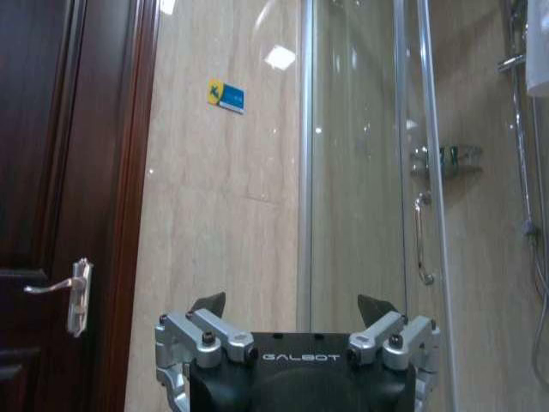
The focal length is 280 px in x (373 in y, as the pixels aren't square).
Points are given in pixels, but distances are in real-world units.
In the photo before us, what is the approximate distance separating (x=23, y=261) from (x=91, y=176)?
21.9cm

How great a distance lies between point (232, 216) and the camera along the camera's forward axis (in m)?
0.869

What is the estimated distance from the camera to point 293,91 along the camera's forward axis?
1037 millimetres

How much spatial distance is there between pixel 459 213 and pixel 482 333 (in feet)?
1.365

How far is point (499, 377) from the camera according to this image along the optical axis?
1133mm

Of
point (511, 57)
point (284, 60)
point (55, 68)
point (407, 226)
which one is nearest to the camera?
point (407, 226)

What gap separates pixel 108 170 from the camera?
0.795m

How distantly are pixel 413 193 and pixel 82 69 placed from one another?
0.938 m

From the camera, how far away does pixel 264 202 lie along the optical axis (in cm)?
92.9

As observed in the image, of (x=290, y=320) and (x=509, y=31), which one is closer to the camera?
(x=290, y=320)

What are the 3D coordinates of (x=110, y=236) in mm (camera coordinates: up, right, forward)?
(-54, -438, 718)

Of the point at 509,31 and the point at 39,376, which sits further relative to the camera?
the point at 509,31

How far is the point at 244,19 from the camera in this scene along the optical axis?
0.970 meters

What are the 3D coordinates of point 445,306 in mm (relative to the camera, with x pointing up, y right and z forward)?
(-156, 354, 585)

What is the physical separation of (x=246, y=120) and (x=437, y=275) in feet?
2.134

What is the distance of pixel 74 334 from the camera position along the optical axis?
718mm

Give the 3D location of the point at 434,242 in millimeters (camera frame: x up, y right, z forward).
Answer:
(-57, 350, 620)

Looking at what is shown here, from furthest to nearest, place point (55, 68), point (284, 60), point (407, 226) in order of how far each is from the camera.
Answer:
point (284, 60) → point (55, 68) → point (407, 226)

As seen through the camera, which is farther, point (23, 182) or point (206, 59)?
point (206, 59)

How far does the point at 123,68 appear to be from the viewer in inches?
32.79

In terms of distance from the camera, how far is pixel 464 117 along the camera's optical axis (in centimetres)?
136.1

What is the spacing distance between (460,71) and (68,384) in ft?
6.000

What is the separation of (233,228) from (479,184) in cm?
115.4
